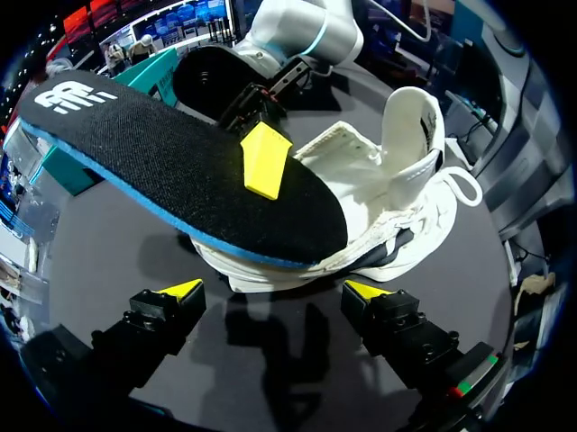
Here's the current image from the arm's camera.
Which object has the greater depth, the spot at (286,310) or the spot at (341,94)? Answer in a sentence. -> Given the spot at (286,310) and the spot at (341,94), the farther one from the lens is the spot at (341,94).
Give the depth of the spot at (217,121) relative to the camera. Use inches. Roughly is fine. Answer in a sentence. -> The camera is separated from the spot at (217,121) by 6 inches.
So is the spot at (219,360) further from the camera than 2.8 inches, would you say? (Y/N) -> Y
